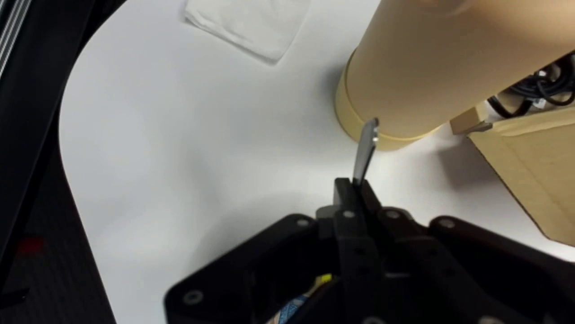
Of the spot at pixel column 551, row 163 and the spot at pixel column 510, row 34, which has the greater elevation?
spot at pixel column 510, row 34
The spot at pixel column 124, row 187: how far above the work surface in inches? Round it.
0
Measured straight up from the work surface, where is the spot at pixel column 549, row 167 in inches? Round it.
3
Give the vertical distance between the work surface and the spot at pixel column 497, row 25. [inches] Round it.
8
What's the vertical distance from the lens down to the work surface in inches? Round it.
12
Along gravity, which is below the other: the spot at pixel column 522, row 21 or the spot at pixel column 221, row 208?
spot at pixel column 221, row 208
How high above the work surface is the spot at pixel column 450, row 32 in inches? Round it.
7
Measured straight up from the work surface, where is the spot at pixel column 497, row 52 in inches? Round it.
7
